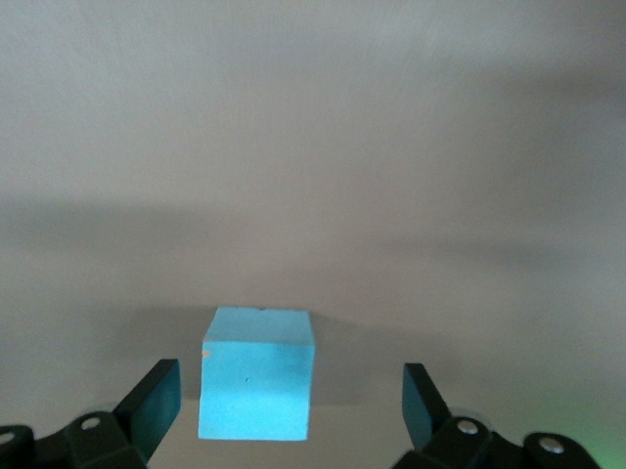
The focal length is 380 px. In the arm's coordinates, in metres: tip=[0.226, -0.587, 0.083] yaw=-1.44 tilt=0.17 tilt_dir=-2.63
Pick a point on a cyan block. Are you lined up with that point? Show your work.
Cyan block: pixel (258, 376)
Spot straight below the gripper: (291, 297)
Error right in the image ≈ -0.019 m
Error up in the image ≈ -0.022 m
Image right, in the arm's axes = (cos(yaw), sin(yaw)) = (cos(-1.44), sin(-1.44)) = (0.130, -0.991)
Image up, in the arm's axes = (-sin(yaw), cos(yaw)) = (0.991, 0.130)
Move = error right × image right + error up × image up = -0.019 × (0.130, -0.991) + (-0.022) × (0.991, 0.130) = (-0.024, 0.016) m
Target = tip + move = (0.226, -0.587) + (-0.024, 0.016) = (0.202, -0.571) m
Length of the move = √((-0.024)² + 0.016²) = 0.029 m
Lined up (within 0.02 m)? 0.029 ≥ 0.02, so no
